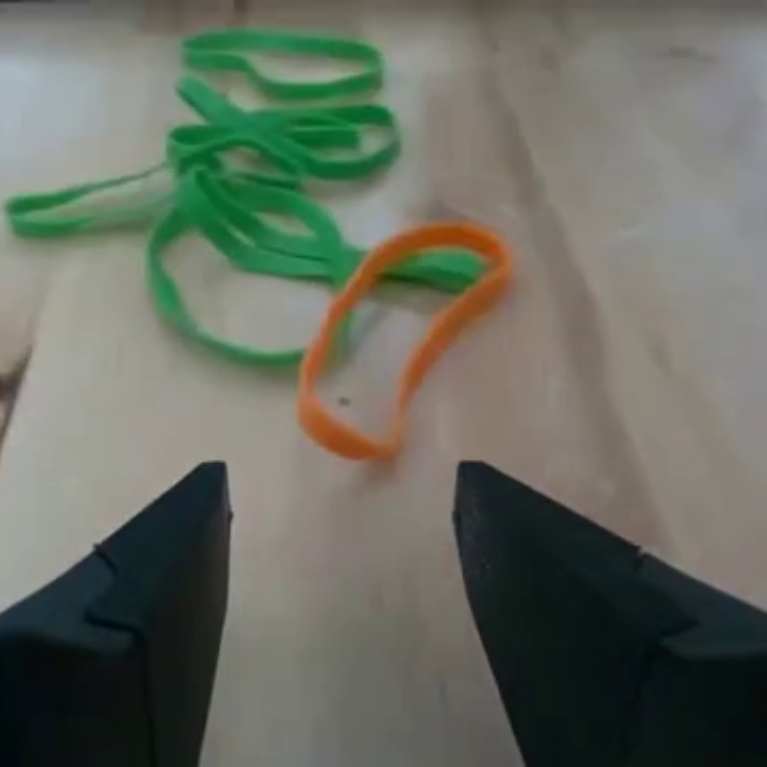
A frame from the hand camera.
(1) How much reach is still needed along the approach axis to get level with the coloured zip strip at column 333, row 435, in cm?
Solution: 2.6 centimeters
